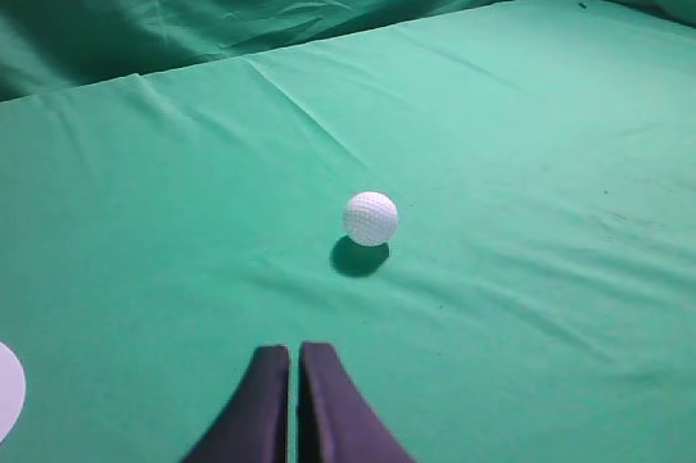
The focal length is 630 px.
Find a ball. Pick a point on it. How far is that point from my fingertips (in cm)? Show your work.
Where the fingertips would meet: pixel (297, 392), depth ≈ 12.0 cm
Ball: pixel (371, 216), depth ≈ 44.8 cm
Forward = object depth - fingertip depth = 44.8 - 12.0 = 32.8 cm
Right of the fingertips ≈ 5.9 cm
Down from the fingertips ≈ -3.9 cm
Total distance = sqrt(forward^2 + right^2 + down^2) = sqrt(32.8^2 + 5.9^2 + (-3.9)^2) = 33.6 cm
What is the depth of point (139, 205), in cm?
52.2
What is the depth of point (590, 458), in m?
0.328
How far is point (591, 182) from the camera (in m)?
0.534
